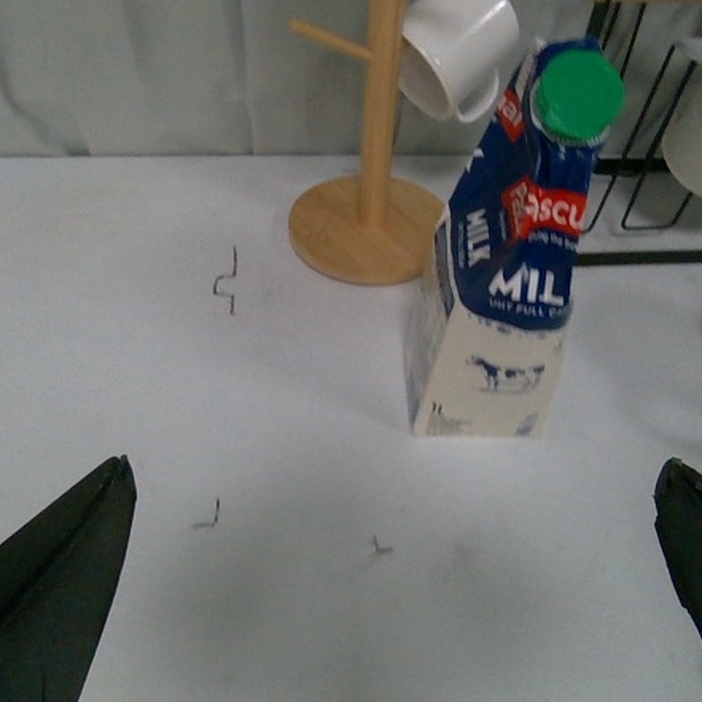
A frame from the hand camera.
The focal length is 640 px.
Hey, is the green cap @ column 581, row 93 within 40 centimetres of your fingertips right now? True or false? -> True.
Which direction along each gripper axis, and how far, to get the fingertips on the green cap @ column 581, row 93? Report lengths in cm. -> 8.1 to the right, 3.1 up, 15.3 forward
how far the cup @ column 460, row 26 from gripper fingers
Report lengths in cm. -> 35.1
